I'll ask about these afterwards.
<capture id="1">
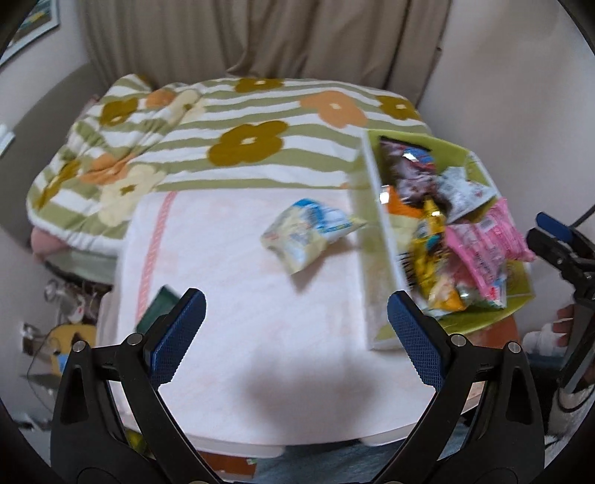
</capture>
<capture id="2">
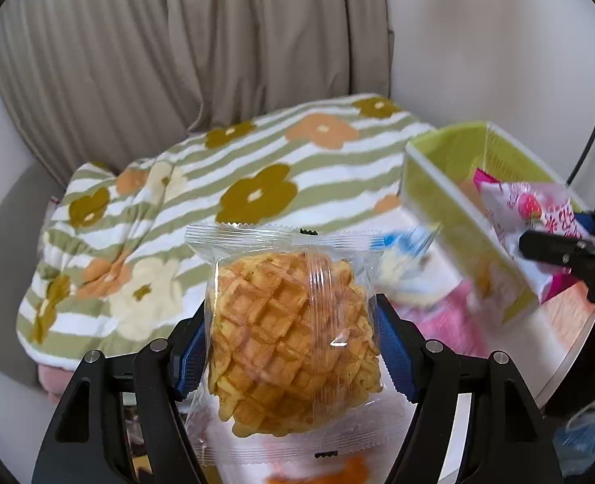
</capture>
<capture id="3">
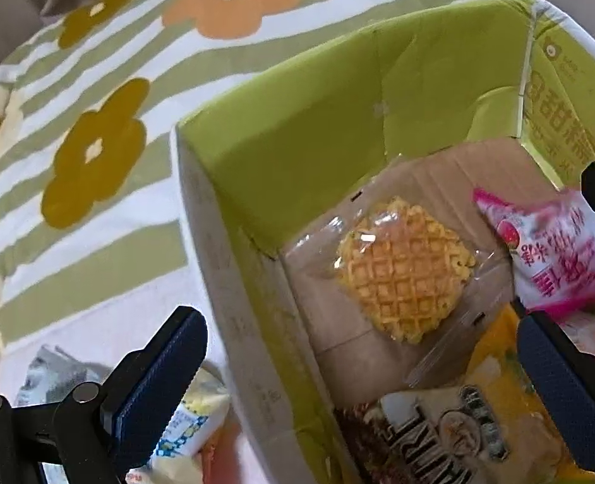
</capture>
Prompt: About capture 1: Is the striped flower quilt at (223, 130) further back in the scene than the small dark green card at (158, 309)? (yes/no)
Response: Yes

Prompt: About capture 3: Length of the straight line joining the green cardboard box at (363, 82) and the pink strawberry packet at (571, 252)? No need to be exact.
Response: 16 centimetres

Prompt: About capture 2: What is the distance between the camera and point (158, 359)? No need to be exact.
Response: 6 centimetres

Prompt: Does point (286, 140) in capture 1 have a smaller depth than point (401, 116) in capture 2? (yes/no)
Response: Yes

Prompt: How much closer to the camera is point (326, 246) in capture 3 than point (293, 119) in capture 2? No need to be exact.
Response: 71 centimetres

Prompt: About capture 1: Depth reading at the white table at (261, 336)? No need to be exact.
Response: 28 centimetres

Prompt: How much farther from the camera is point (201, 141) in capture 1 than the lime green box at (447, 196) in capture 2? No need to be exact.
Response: 47 centimetres

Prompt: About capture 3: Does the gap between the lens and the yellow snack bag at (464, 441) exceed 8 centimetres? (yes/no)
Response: Yes

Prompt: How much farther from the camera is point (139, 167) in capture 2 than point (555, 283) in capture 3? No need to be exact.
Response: 82 centimetres

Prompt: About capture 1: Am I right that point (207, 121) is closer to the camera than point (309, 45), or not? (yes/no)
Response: Yes

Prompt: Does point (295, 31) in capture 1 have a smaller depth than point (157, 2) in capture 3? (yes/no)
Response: No

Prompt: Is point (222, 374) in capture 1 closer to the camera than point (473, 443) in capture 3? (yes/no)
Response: No

